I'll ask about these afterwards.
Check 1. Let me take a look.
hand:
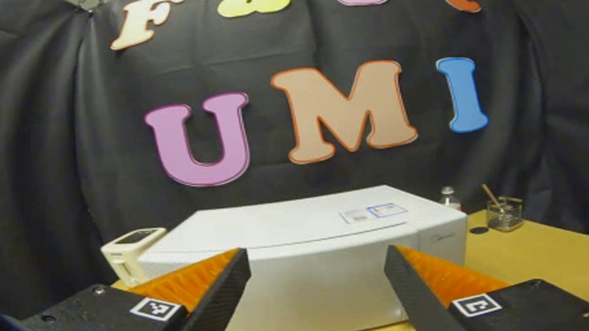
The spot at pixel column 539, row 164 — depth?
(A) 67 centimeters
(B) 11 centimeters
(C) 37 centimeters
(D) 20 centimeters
(A) 67 centimeters
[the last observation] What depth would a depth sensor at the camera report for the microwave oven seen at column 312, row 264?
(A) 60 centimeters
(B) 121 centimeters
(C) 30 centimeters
(C) 30 centimeters
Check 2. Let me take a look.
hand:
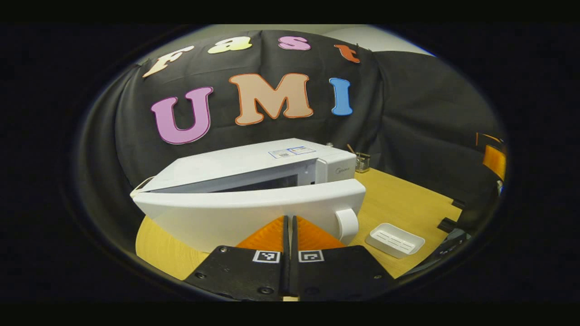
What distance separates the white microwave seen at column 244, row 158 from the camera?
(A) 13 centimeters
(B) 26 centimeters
(B) 26 centimeters
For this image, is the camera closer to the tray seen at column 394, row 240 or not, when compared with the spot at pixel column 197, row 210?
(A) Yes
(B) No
(B) No
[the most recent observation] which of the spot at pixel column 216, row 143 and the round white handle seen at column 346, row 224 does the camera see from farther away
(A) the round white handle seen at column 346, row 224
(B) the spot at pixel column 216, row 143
(B) the spot at pixel column 216, row 143
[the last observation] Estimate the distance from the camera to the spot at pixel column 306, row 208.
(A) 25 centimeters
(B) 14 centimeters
(B) 14 centimeters
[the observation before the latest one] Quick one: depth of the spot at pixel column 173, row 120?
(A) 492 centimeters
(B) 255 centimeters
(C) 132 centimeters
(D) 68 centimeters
(D) 68 centimeters
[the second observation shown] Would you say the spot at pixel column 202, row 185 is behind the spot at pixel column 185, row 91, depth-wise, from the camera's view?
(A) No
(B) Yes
(A) No
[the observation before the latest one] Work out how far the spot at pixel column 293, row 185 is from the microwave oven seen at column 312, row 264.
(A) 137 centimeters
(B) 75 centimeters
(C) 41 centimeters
(C) 41 centimeters
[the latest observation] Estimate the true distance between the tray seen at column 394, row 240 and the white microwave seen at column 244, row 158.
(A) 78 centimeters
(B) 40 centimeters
(B) 40 centimeters
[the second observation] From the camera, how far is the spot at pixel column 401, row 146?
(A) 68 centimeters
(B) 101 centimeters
(A) 68 centimeters
